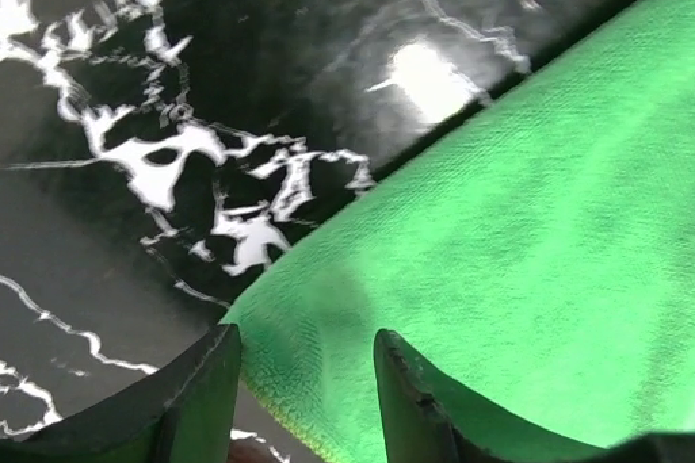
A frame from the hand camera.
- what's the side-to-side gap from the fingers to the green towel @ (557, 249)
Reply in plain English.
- Something like 7.1cm right.
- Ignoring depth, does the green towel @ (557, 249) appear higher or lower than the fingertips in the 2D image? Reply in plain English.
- In the 2D image, the green towel @ (557, 249) appears higher than the fingertips.
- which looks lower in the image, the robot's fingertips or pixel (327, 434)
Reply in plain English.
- In the image, pixel (327, 434) appears lower than the robot's fingertips.
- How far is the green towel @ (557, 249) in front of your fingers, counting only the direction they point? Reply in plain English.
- Estimated 2.0cm.
